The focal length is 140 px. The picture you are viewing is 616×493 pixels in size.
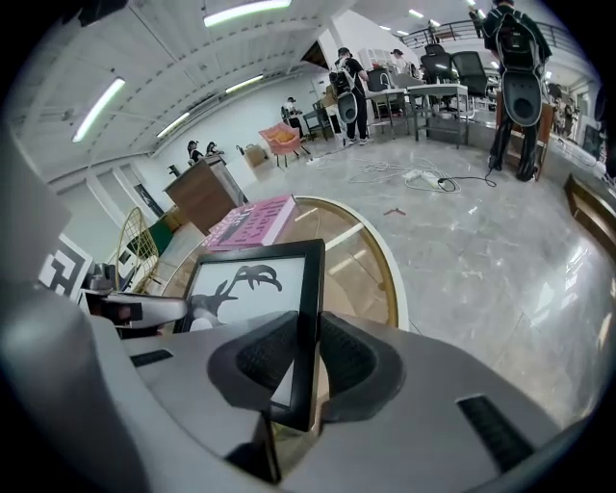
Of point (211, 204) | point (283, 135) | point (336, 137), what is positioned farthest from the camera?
point (336, 137)

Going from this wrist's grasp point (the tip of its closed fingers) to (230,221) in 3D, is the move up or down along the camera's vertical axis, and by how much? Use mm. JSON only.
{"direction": "up", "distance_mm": 107}

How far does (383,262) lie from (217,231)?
40.0cm

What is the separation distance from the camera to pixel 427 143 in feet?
4.51

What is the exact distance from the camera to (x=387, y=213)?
32.93 inches

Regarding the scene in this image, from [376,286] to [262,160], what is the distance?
5.59 metres

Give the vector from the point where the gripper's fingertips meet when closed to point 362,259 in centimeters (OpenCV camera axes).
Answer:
(8.4, -2.8, 8.8)

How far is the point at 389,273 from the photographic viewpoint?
0.506ft

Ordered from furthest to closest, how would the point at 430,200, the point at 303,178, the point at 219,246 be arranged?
the point at 303,178 → the point at 430,200 → the point at 219,246

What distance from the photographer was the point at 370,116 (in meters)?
2.25

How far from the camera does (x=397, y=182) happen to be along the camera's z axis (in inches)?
39.98

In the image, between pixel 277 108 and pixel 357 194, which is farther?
pixel 277 108

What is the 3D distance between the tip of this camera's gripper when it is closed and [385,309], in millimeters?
100

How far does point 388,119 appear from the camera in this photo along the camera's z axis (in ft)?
6.57

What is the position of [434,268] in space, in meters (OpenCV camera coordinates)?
(0.553, 0.116, 0.506)

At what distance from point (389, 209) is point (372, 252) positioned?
824 mm

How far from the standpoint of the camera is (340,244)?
230mm

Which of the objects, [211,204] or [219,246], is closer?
[219,246]

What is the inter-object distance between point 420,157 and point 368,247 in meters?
1.75

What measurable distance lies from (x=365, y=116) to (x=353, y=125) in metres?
0.27

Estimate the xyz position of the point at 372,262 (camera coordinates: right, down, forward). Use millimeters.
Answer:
(87, 28, 184)

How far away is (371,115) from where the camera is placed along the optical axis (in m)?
2.23

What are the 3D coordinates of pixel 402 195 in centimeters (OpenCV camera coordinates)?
(67.5, -32.3, 89.2)

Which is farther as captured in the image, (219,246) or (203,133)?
(203,133)

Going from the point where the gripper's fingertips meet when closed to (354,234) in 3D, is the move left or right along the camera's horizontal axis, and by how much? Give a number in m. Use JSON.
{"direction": "right", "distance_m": 0.083}

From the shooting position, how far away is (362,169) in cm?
138.5

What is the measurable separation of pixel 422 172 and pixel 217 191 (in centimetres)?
177.1
